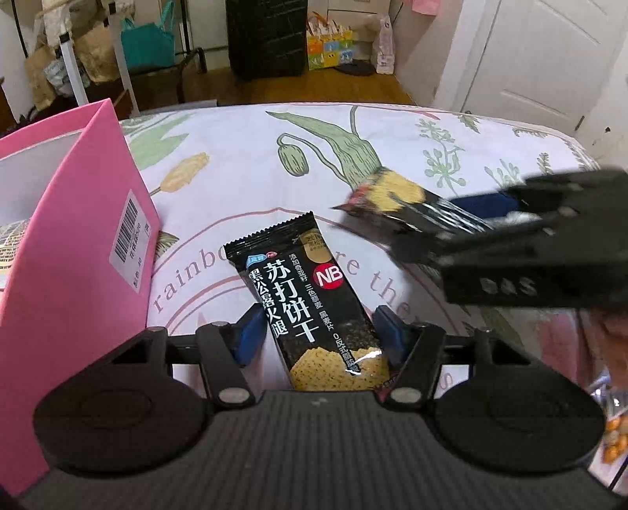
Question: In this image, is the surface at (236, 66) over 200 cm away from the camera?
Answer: No.

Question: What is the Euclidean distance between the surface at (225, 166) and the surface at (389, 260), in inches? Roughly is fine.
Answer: 7 in.

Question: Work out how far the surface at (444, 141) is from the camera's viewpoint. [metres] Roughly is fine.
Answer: 0.30 m.

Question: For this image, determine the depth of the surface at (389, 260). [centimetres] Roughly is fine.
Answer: 20 cm.

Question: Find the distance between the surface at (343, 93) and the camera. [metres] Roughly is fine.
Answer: 1.21 m.

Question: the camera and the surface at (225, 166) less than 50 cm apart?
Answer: Yes.

